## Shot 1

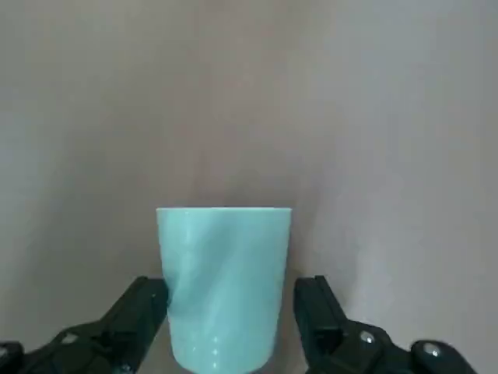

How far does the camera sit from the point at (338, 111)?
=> Approx. 21.8 centimeters
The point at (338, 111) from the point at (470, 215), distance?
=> Approx. 11.1 centimeters
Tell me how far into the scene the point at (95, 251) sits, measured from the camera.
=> Approx. 21.6 centimeters
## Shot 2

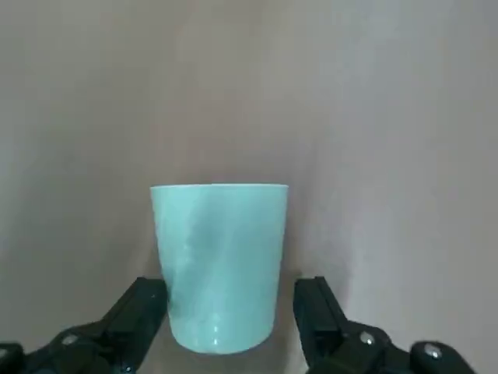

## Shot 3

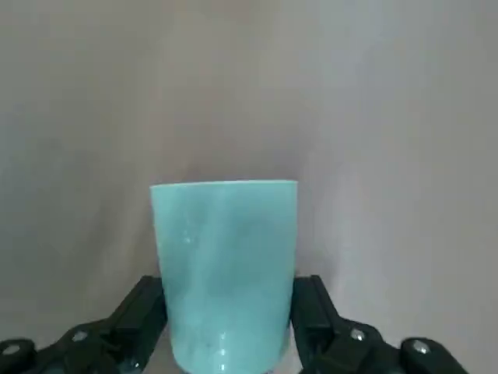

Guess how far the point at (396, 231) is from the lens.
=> Approx. 16.3 centimeters
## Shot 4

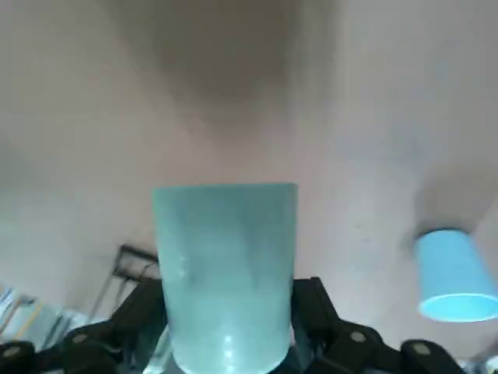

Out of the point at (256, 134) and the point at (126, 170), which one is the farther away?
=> The point at (126, 170)
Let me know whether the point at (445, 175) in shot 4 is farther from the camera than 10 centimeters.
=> Yep
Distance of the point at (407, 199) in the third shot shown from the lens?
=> Approx. 16.4 centimeters
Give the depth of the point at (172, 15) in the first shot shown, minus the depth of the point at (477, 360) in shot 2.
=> 7.0 centimeters
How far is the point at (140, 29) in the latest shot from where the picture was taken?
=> Approx. 22.8 centimeters
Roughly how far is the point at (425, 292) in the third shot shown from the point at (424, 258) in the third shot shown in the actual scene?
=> Approx. 1.8 centimeters
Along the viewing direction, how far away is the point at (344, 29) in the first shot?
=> Approx. 23.2 centimeters
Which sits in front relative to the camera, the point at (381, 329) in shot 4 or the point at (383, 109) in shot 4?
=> The point at (383, 109) in shot 4
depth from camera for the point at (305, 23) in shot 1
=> Approx. 23.6 centimeters
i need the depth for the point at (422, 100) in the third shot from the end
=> Approx. 21.1 centimeters
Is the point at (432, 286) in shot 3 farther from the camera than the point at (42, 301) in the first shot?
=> Nope
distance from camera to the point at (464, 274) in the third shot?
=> Approx. 16.0 centimeters
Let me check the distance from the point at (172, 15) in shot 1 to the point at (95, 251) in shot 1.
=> Approx. 19.9 centimeters
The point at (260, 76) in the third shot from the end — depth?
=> Approx. 22.3 centimeters
